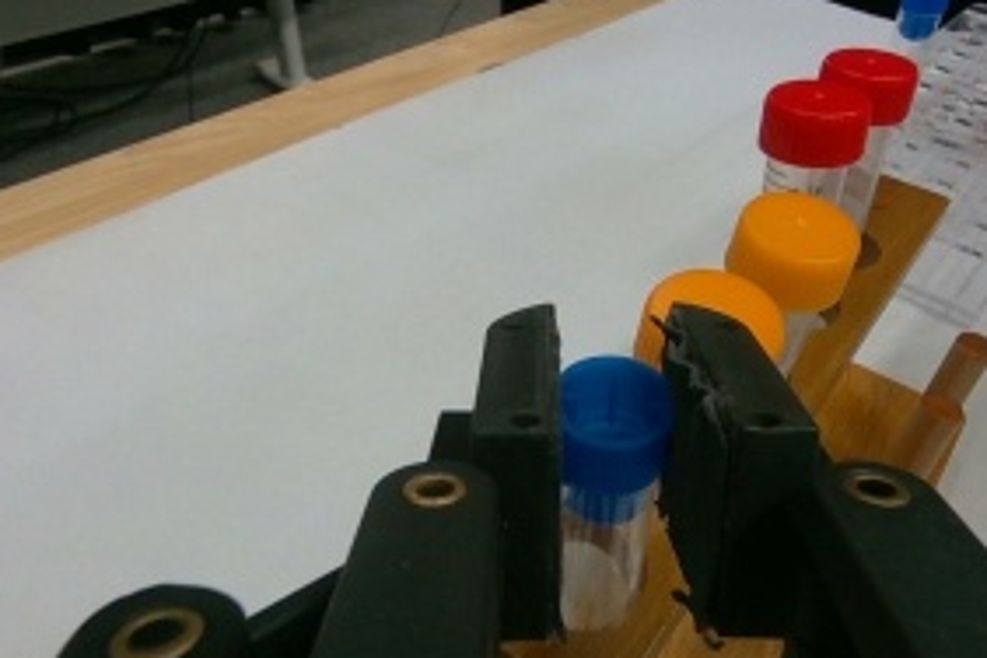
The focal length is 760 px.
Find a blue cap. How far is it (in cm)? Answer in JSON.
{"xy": [614, 428], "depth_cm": 8.9}
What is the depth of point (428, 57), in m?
0.538
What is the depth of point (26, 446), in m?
0.246
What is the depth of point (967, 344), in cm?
19.1
